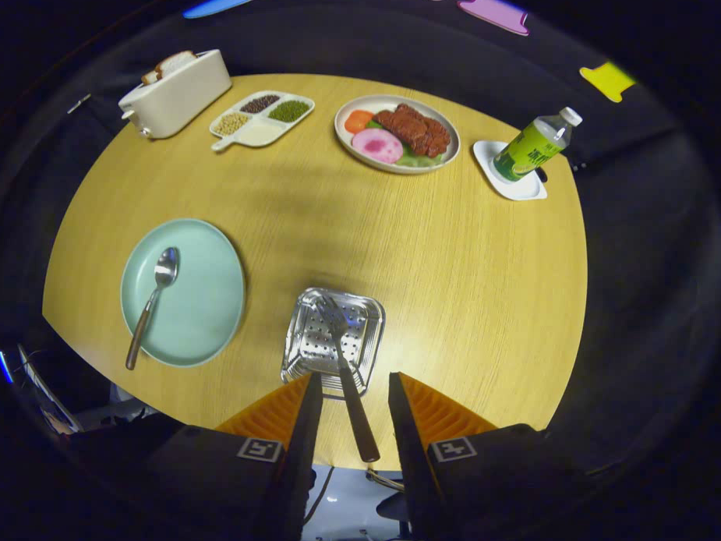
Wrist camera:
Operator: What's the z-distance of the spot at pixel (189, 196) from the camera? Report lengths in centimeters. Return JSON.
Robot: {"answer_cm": 31.0}
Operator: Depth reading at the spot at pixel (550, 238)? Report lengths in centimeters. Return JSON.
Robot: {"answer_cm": 34.3}
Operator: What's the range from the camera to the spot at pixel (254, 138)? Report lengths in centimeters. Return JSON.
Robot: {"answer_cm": 32.9}
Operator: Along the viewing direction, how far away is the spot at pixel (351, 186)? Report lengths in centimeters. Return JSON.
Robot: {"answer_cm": 33.4}
